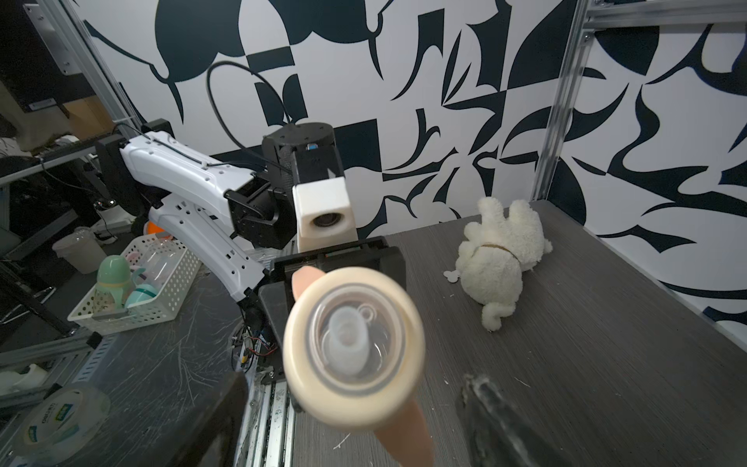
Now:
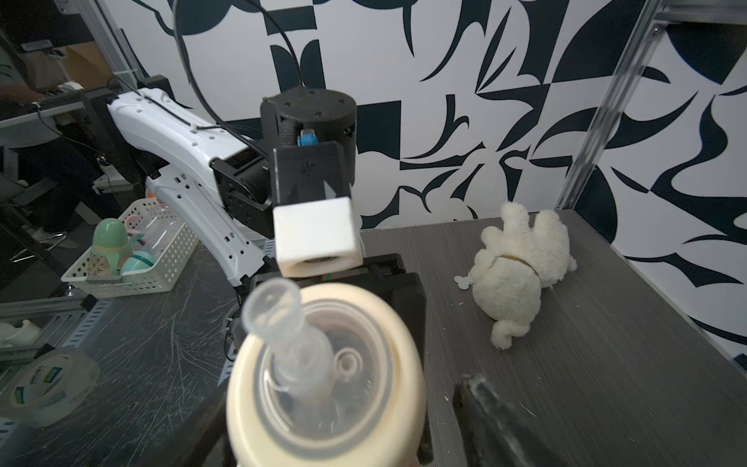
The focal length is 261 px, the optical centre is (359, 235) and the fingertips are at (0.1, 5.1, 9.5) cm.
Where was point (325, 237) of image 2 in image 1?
[331, 199]
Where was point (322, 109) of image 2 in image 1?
[308, 135]
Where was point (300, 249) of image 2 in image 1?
[315, 208]
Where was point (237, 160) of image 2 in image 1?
[245, 190]
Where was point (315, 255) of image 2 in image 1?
[325, 211]
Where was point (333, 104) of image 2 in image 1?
[316, 131]
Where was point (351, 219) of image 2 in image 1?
[346, 189]
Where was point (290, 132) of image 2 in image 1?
[289, 153]
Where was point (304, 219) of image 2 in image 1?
[315, 190]
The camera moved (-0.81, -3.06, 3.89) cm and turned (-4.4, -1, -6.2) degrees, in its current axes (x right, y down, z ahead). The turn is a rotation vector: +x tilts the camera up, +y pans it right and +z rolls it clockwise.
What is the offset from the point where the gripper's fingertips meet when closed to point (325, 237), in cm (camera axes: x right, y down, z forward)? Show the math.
Same point in image 1: (331, 199)
Lens distortion: small
Without the rotation = (331, 199) rotated by (4.4, 1, 6.2) degrees = (340, 176)
Parallax in y = 176 - 237 = -61 px
Pixels from centre = 176 - 235 = -59 px
Depth = (focal length * move down - pixels from centre * move ahead) / parallax = (261 * (-3.06) - (-59) * 3.89) / (-61) = (-798.66 - (-229.51)) / (-61) = -569.15 / (-61) = 9.3 cm
Right of the camera = (x - centre x) * depth / focal length = (325 - 359) * 9.3 / 261 = -1.2 cm
Down from the camera = (y - centre y) * depth / focal length = (237 - 235) * 9.3 / 261 = 0.1 cm
From the fingertips = (right, down, depth) - fingertips = (-1.2, 0.1, 9.3) - (0.1, 5.1, 9.5) = (-1.3, -5.0, -0.2) cm
Between the fingers? no
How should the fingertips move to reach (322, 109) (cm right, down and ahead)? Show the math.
Same point in image 1: (308, 135)
Lens distortion: small, but non-square pixels can throw off triangulation
Estimated depth: about 17.2 cm
Right of the camera: about -2.4 cm
Down from the camera: about -7.8 cm
From the fingertips = (right, down, depth) - fingertips = (-2.4, -7.8, 17.2) - (0.1, 5.1, 9.5) = (-2.5, -12.9, 7.7) cm
Between the fingers? no
